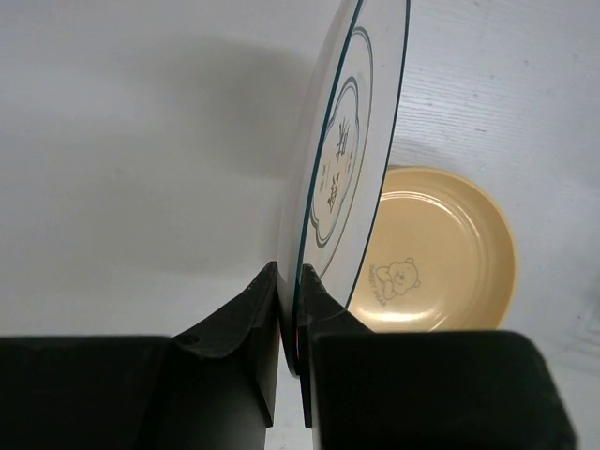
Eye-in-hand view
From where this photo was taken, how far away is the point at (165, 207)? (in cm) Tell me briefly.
Close to 29.8 cm.
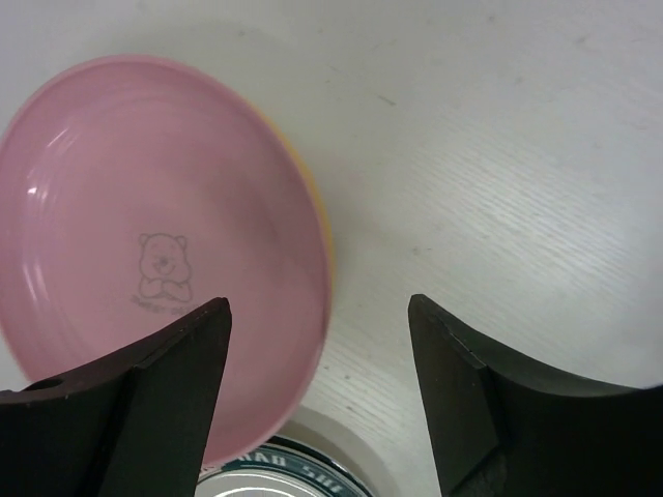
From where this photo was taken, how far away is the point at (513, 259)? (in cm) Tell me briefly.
Close to 21.5 cm.
